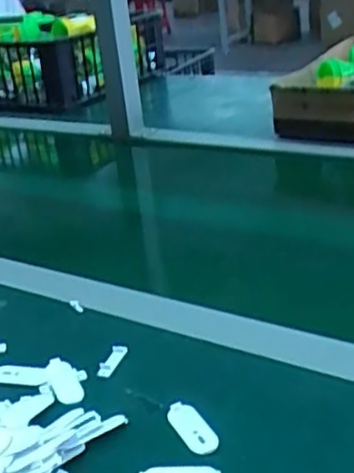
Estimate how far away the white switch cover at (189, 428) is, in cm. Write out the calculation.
Edges: (172, 404), (212, 453)
Actual span ≈ 4.3 cm
Apparent span = √((212 - 172)² + (453 - 404)²) = 63 px
Focal length ≈ 670 px
Distance = focal length · actual span / apparent span = 670 · 4.3 / 63 = 45.7 cm
